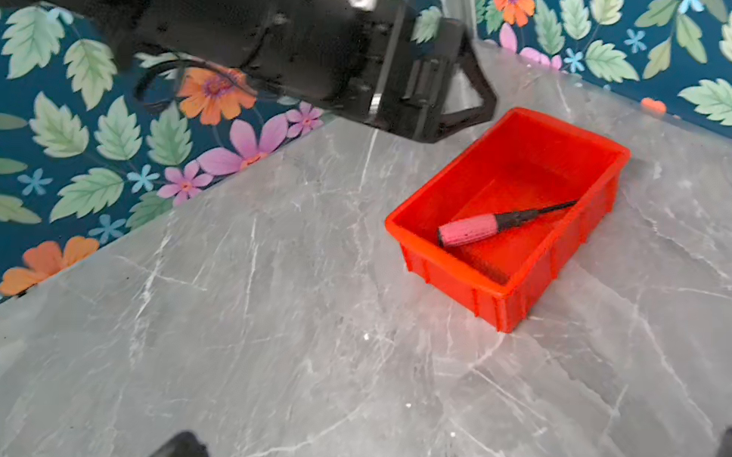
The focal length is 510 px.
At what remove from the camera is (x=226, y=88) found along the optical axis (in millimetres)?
683

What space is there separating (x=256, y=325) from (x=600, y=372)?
0.975 ft

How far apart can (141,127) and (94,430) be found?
33.7cm

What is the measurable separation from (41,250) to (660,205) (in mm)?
703

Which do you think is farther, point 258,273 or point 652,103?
point 652,103

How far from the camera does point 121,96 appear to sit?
0.626 m

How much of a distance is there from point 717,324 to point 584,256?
0.116 metres

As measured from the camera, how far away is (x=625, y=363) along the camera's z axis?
0.374m

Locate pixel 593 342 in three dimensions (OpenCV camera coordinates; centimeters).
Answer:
(18.2, 8.4, 39.3)

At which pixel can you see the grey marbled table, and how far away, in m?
(325,356), 0.447 m

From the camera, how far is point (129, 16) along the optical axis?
21.4 centimetres

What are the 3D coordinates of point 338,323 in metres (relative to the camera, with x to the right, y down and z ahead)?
(-0.020, 0.077, 0.469)

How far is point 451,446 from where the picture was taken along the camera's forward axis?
369mm

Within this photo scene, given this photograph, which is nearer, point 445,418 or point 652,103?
point 445,418

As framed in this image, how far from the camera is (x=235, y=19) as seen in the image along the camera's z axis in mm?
227

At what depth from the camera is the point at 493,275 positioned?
459 millimetres

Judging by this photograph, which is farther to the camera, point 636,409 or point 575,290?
point 575,290

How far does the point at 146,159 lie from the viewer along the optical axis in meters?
0.678
